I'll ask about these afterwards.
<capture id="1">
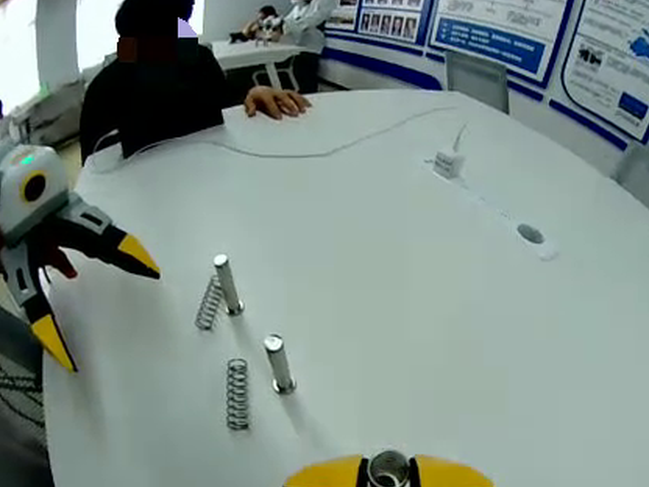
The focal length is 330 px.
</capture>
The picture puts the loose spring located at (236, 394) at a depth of 22 centimetres.
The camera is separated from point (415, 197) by 43 centimetres.
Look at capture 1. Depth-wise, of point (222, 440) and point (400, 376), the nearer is point (222, 440).
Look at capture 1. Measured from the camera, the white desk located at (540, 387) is 21 centimetres away.
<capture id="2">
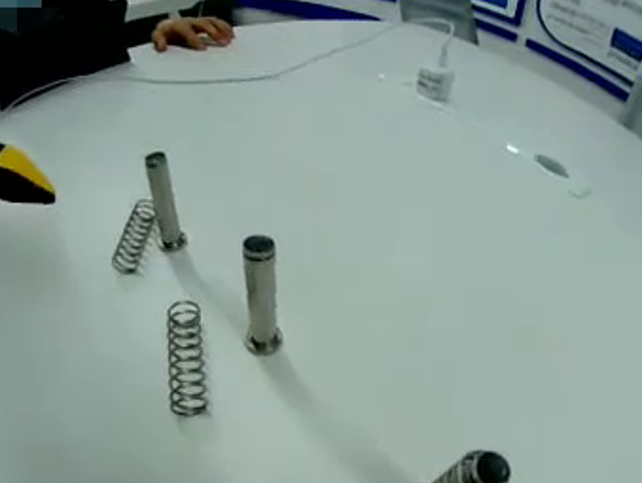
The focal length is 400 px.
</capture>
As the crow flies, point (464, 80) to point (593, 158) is 24 centimetres.
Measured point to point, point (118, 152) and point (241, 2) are 425 centimetres apart.
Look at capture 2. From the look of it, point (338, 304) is 20 centimetres from the camera.
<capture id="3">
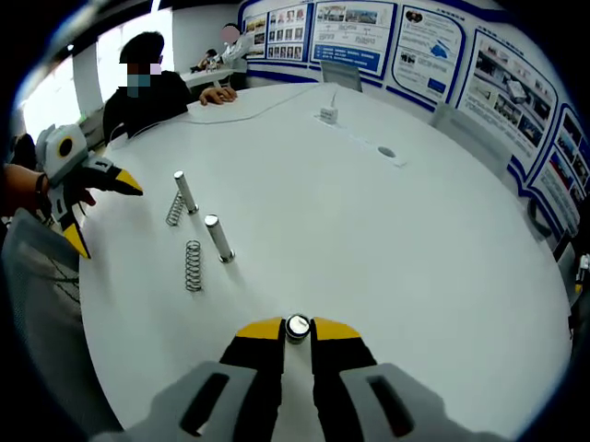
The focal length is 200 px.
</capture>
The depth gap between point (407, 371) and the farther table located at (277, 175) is 15 centimetres.
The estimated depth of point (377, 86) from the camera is 162 centimetres.
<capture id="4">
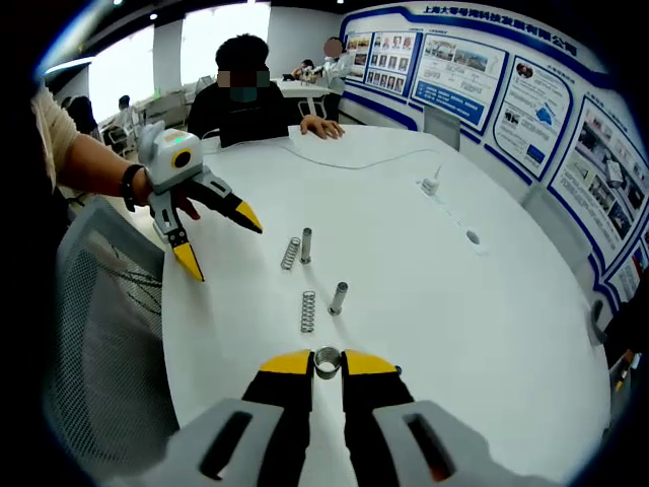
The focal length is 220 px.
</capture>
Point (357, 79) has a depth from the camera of 294 centimetres.
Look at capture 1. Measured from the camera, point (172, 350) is 25 centimetres away.
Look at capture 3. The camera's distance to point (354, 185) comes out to 28 centimetres.
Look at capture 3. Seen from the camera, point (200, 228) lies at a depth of 21 centimetres.
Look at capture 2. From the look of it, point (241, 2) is 368 centimetres from the camera.
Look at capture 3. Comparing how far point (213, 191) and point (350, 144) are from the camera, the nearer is point (213, 191).
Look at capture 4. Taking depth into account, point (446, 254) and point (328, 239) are 22 centimetres apart.
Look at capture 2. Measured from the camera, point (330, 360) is 17 centimetres away.
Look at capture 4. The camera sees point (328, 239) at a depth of 34 centimetres.
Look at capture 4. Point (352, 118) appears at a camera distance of 354 centimetres.
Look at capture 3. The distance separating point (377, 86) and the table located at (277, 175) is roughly 223 centimetres.
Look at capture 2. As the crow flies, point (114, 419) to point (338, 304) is 12 centimetres.
